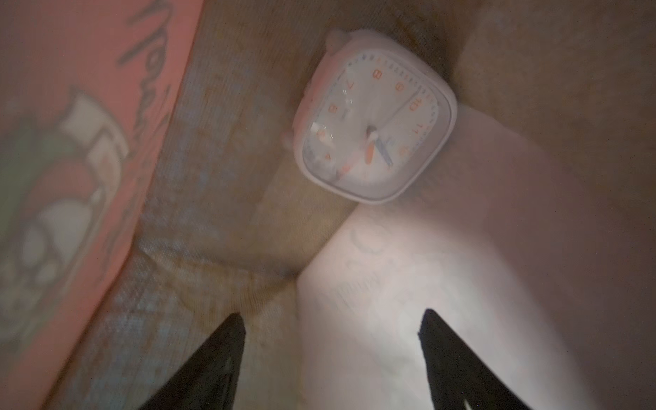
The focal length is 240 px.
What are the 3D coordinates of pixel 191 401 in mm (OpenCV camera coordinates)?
(-36, 49, 64)

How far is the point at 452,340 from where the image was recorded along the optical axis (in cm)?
7.8

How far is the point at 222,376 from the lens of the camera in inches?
3.26

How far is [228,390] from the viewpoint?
0.278 ft

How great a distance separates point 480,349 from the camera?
156 millimetres

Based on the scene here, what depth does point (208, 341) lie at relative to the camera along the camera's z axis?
7.8cm

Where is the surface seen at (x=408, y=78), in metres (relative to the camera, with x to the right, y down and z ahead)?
(0.051, -0.075, 0.151)

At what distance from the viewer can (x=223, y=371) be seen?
8.2cm

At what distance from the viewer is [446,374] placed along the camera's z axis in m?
0.080

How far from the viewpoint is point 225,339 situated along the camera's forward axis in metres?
0.081

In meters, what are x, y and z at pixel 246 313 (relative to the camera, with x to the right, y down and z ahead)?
(-0.091, 0.112, 0.265)

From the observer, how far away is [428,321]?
9.1cm
